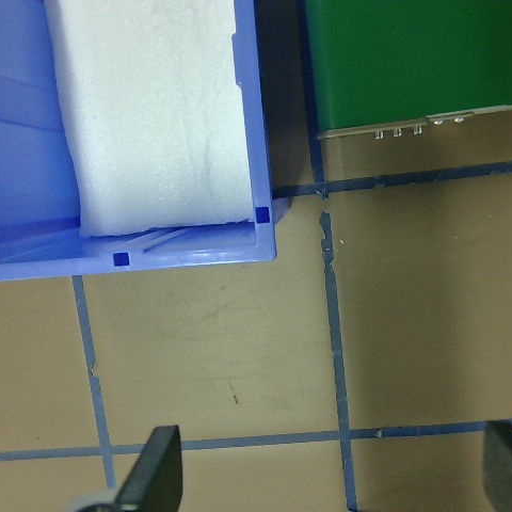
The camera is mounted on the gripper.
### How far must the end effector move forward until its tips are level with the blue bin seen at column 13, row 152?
21.0 cm

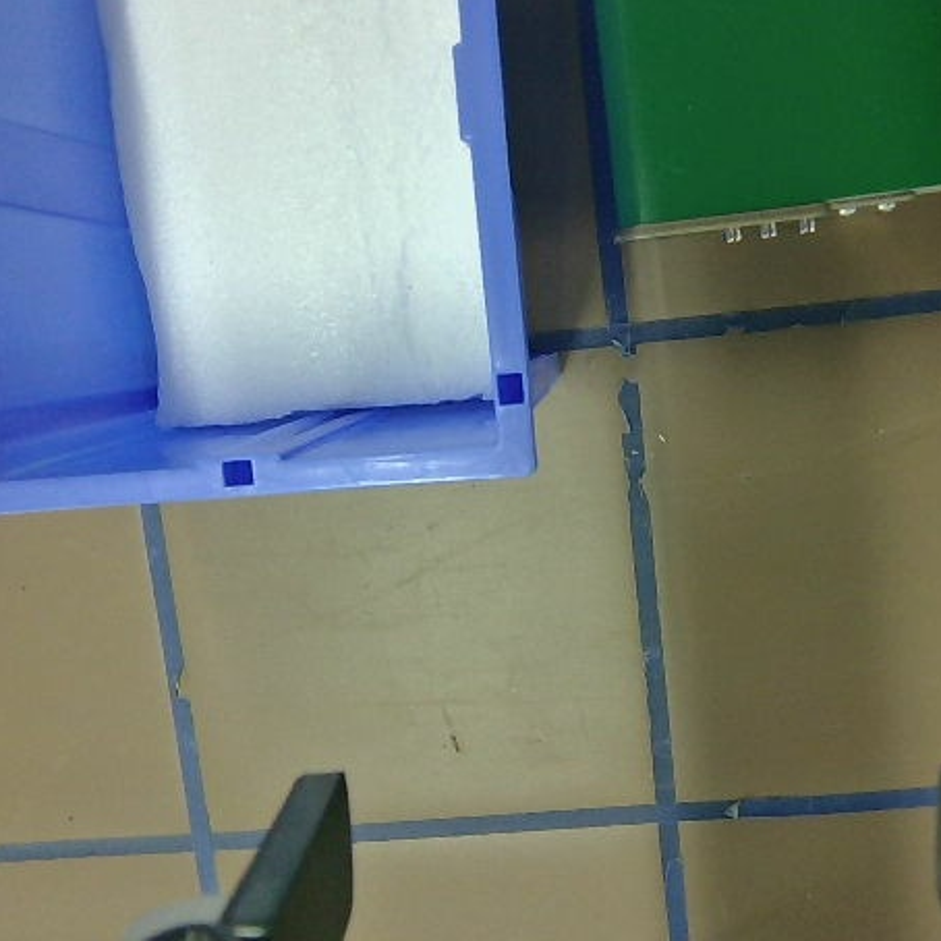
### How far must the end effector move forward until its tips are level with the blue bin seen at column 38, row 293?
21.5 cm

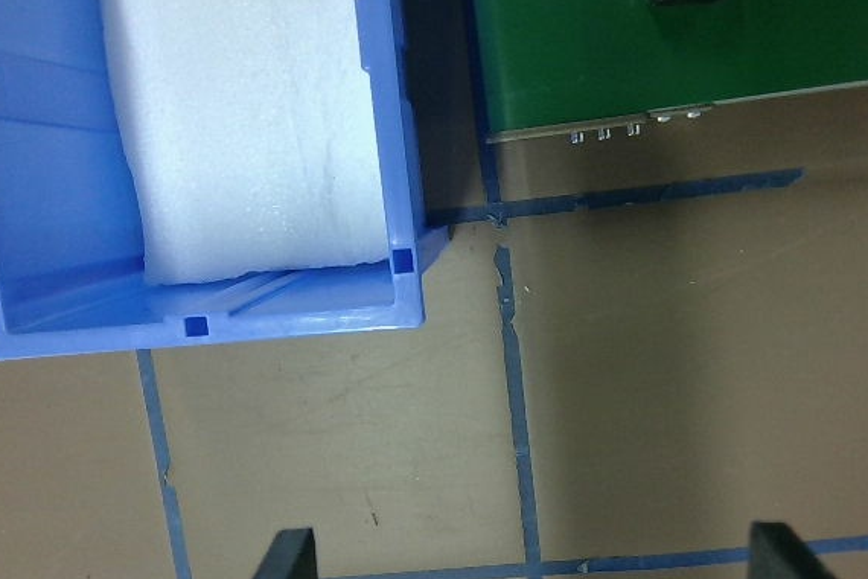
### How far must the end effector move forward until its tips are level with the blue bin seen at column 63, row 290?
20.1 cm

